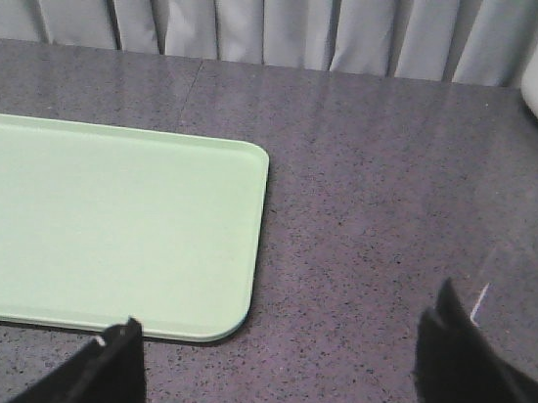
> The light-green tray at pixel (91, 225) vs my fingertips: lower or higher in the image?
higher
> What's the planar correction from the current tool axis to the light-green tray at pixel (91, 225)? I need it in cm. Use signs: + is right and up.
(-15.8, -7.9)
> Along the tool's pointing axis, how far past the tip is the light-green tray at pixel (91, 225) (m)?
0.296
